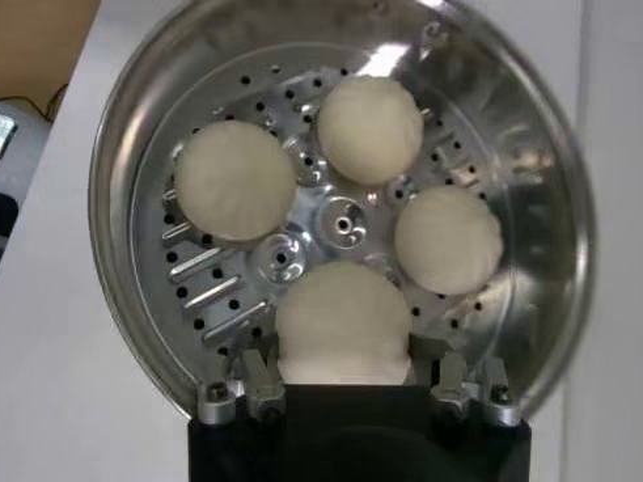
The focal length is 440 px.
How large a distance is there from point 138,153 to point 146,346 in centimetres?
11.2

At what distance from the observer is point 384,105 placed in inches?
11.51

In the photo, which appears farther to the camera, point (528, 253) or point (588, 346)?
point (588, 346)

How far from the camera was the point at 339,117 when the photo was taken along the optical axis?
29.5cm

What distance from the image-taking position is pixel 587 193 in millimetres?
264

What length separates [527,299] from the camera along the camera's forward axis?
0.276 m

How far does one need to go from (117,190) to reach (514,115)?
25.3cm

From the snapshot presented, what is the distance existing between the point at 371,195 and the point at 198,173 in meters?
0.123

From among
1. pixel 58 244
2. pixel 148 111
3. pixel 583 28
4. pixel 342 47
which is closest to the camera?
pixel 148 111

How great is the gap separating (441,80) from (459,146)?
0.050m

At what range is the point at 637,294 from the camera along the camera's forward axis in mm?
441

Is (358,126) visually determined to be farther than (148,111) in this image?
Yes

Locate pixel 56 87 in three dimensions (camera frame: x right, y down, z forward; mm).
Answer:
(-731, -425, 1201)

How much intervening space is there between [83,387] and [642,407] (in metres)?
0.521

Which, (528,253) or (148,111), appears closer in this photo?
(148,111)

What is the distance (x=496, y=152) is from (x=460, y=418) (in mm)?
220

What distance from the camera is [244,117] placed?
0.307m

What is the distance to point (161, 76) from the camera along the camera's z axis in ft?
0.843

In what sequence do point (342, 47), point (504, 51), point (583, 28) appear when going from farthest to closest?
point (583, 28)
point (342, 47)
point (504, 51)

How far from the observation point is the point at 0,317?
37.6 cm

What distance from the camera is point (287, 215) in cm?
28.5

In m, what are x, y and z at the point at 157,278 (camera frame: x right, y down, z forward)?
(-0.099, 0.023, 0.262)

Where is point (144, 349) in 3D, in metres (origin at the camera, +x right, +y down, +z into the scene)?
(-0.086, 0.053, 0.210)
